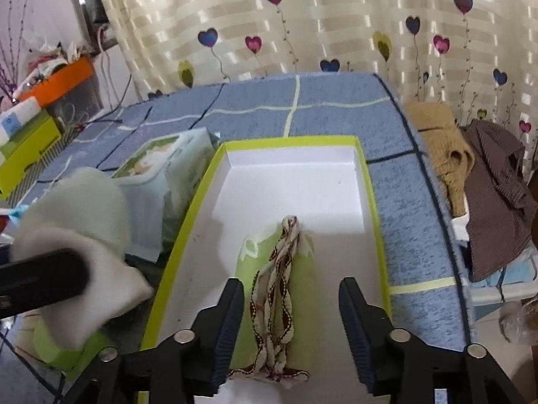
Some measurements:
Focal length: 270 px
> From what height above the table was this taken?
18.0 centimeters.
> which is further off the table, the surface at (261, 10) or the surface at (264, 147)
The surface at (261, 10).
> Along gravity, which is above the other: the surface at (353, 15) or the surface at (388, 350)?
The surface at (353, 15).
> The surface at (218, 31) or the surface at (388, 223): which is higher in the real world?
The surface at (218, 31).
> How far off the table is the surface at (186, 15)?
18.9 centimeters.
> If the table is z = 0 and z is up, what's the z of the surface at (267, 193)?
0.0 centimeters.
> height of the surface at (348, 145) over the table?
2.2 centimeters.
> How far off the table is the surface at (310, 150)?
1.6 centimeters.
